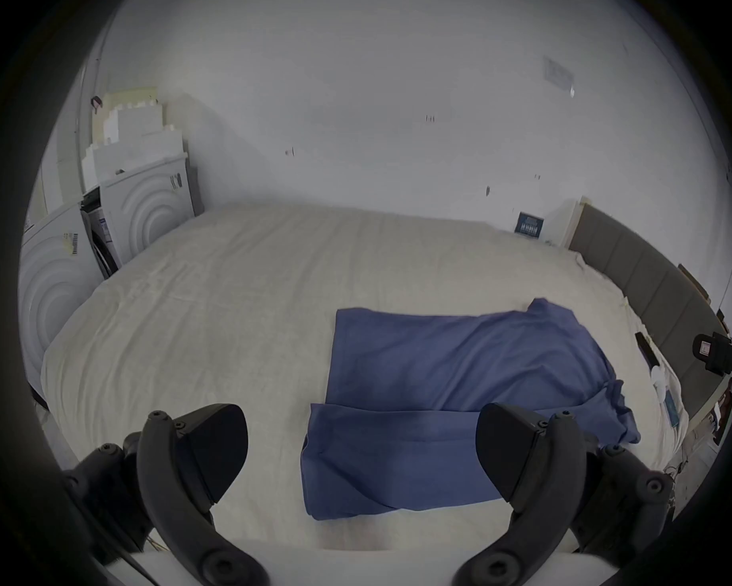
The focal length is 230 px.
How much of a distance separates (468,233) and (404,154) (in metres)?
0.458

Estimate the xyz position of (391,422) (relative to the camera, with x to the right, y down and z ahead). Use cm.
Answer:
(3.4, 16.7, 26.0)

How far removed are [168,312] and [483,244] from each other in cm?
99.2

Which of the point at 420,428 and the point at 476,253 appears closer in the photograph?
the point at 420,428

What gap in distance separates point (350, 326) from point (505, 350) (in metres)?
0.290

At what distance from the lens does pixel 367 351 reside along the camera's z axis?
348mm

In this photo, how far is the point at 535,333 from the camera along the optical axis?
396mm

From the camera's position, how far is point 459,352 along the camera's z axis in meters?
0.353

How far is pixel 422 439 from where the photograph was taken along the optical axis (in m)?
0.243

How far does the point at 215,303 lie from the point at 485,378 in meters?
0.528

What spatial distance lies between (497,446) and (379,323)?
1.077ft

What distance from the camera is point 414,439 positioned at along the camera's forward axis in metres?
0.244

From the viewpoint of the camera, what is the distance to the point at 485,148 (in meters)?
0.822

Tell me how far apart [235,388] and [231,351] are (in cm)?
7.3

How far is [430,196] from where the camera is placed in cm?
100.1

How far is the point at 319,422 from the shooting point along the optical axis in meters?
0.247

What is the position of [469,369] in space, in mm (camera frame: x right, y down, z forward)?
(167, 123, 327)

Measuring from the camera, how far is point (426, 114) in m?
0.772

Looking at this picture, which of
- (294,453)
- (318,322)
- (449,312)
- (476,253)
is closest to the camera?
(294,453)

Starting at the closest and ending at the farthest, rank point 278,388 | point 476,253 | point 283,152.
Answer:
point 278,388 → point 476,253 → point 283,152

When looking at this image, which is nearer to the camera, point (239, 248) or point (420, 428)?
point (420, 428)

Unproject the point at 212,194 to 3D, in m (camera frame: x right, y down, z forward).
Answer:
(-0.904, -0.590, 1.051)

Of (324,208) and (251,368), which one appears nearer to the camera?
(251,368)
